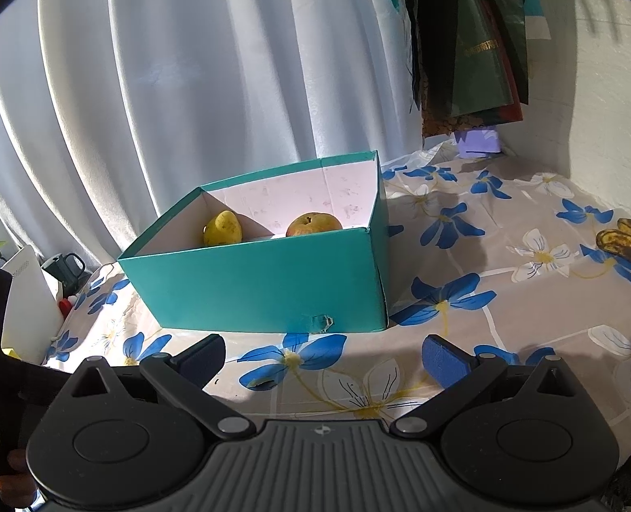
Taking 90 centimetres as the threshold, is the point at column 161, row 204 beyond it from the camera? No
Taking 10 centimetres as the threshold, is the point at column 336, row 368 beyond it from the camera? Yes
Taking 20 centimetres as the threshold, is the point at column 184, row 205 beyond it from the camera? Yes
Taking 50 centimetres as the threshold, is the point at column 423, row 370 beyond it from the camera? No
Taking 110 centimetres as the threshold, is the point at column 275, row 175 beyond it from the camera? No
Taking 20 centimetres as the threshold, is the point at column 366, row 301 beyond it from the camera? Yes
